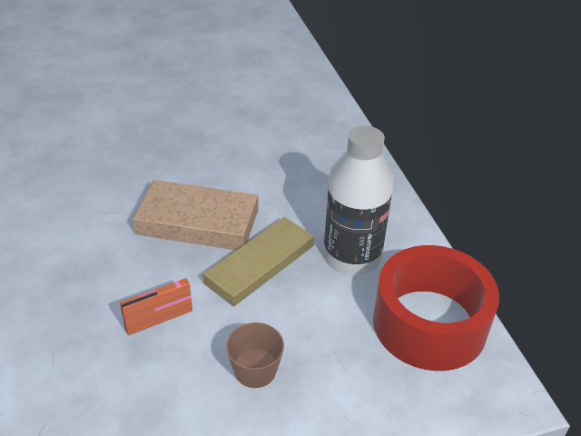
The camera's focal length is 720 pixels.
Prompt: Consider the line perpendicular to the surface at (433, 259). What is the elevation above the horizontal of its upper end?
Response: 1 deg.

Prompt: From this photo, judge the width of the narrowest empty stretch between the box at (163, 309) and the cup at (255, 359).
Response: 6.1 centimetres.

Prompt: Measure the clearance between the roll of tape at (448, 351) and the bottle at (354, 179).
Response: 2.7 centimetres.

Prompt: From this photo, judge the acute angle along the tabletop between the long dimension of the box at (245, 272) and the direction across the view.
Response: 47 deg.

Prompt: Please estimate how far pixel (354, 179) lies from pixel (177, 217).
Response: 18.7 centimetres.

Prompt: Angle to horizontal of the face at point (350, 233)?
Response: 90 deg.

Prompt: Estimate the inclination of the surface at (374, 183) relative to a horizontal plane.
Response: 61 deg.

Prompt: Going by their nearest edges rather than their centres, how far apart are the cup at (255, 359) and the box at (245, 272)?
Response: 4.9 centimetres.

